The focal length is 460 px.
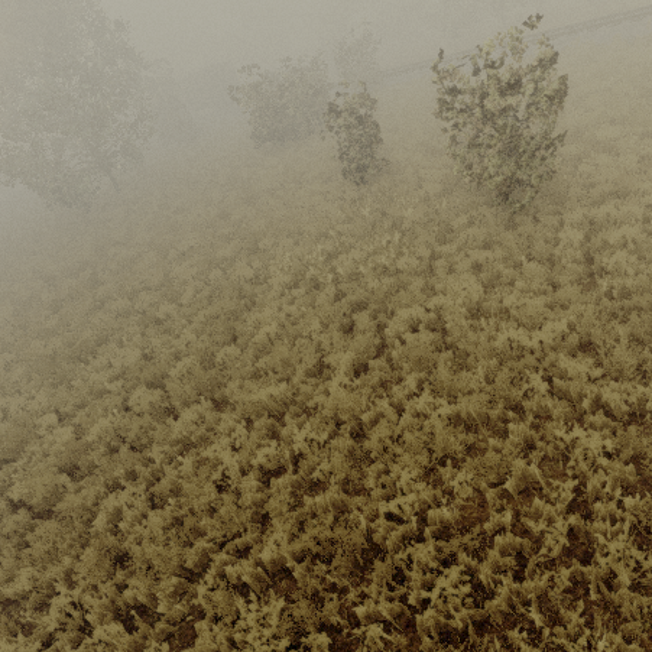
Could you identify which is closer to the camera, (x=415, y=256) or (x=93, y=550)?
(x=93, y=550)

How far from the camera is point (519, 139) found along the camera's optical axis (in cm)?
958

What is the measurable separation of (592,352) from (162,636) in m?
7.15

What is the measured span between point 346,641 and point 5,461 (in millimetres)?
9231

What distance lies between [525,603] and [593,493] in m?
1.48

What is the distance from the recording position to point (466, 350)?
789 centimetres

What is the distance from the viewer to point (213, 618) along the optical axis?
5.98 meters

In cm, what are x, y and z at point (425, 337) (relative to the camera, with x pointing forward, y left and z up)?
(798, -176, -20)

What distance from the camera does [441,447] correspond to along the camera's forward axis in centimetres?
646

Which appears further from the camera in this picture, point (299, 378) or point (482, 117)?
point (482, 117)

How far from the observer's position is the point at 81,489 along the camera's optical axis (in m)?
8.97

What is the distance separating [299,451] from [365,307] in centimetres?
404

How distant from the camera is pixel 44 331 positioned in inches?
608

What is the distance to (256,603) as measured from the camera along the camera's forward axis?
550 cm

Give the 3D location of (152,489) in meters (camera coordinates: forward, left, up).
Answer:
(7.85, 2.81, -2.67)

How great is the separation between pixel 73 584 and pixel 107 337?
8177 millimetres

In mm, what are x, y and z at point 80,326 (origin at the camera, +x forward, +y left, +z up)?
(15292, 7766, 19)

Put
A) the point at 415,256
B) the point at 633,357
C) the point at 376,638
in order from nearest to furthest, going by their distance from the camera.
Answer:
the point at 376,638 < the point at 633,357 < the point at 415,256

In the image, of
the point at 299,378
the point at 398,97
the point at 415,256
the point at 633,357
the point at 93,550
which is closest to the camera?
the point at 633,357

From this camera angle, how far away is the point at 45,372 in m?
12.8

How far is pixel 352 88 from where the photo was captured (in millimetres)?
32789

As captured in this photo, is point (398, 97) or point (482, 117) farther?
point (398, 97)
